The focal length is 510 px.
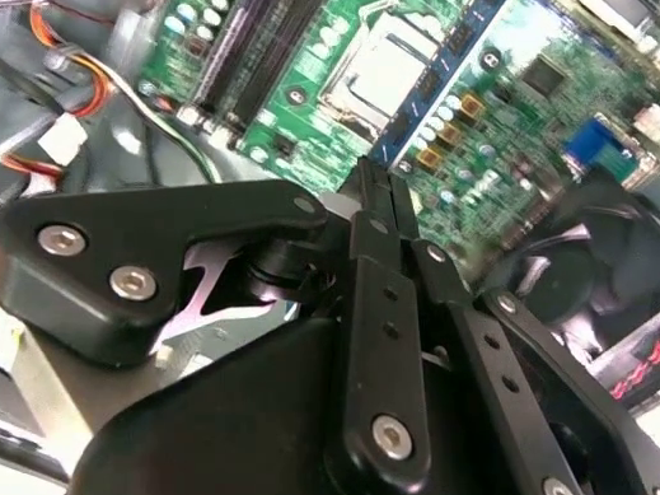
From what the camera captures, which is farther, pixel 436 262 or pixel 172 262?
pixel 436 262

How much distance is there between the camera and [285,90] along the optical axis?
27.9 centimetres

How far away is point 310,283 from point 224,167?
220 mm

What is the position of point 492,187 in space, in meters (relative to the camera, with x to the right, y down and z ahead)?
(0.099, -0.036, 0.303)

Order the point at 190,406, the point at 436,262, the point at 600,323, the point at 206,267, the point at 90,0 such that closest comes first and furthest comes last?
the point at 190,406 < the point at 206,267 < the point at 436,262 < the point at 600,323 < the point at 90,0

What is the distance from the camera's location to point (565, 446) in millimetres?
101

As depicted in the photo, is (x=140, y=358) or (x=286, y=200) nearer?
(x=140, y=358)

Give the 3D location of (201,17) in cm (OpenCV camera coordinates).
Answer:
(-6.7, -12.0, 25.7)

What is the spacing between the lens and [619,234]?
0.689ft

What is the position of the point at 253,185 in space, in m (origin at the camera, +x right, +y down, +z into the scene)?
(-0.017, -0.014, 0.113)

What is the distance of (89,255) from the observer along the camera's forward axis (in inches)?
2.99

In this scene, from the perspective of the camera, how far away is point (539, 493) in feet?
0.220

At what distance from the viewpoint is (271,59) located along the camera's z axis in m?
0.266

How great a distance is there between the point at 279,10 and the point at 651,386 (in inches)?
9.10

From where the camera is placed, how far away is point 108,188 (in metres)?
0.336

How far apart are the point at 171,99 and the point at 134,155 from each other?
0.055 meters

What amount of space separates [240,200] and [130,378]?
0.044 m

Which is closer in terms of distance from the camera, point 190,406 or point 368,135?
point 190,406

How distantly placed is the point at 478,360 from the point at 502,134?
0.224 meters

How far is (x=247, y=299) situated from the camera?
11.4 centimetres

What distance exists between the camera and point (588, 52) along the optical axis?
25.4 centimetres

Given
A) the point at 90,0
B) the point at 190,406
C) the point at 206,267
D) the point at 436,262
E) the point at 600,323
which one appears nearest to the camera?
the point at 190,406

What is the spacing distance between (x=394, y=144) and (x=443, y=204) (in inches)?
5.50
